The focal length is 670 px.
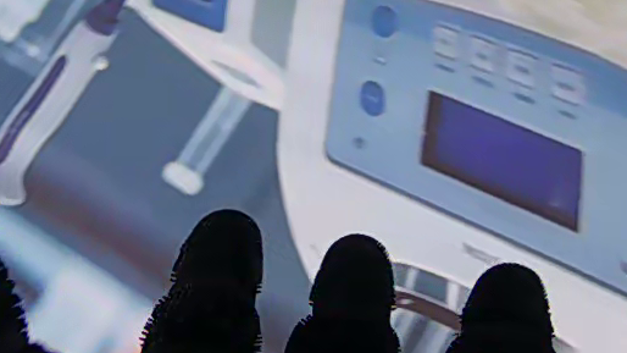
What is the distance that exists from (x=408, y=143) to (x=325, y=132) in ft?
0.239

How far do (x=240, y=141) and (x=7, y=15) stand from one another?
295mm

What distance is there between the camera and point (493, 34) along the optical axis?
566mm

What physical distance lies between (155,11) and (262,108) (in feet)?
0.489

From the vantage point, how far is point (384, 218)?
56.9 centimetres

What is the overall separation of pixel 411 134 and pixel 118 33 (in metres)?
0.300

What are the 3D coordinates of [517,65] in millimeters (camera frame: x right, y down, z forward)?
(172, -95, 561)

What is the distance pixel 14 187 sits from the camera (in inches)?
24.97

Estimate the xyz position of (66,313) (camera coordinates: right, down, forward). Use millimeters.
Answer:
(-223, 122, 604)

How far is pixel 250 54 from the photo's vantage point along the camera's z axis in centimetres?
60.7

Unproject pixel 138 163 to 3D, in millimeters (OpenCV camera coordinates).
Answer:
(-162, -14, 613)

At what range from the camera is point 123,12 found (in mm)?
641

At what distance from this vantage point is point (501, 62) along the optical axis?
0.563 meters

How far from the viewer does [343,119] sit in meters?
0.583

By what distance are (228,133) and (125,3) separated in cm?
17.6

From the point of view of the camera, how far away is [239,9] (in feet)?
2.019

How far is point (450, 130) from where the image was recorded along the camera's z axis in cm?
56.6

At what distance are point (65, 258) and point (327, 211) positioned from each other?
9.74 inches
